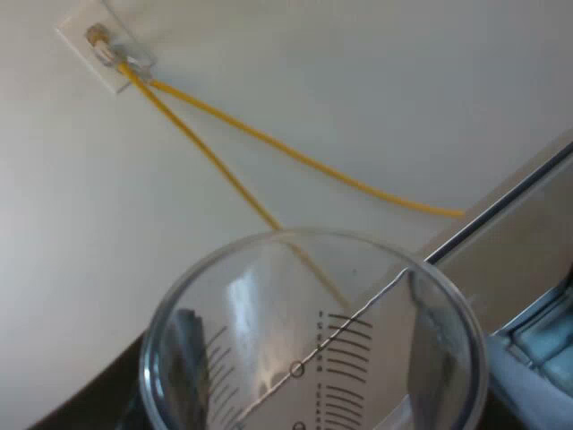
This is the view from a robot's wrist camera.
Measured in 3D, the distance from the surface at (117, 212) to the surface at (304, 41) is 37.2 cm.
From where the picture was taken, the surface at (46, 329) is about 84.3 cm away.
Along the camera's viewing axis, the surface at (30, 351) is 85.1 cm out.
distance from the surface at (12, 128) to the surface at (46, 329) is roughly 31.4 cm
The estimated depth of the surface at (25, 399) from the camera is 88.4 cm.
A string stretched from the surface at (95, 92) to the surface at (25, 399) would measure 51.3 cm.
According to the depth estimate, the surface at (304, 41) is 79.6 cm from the camera.
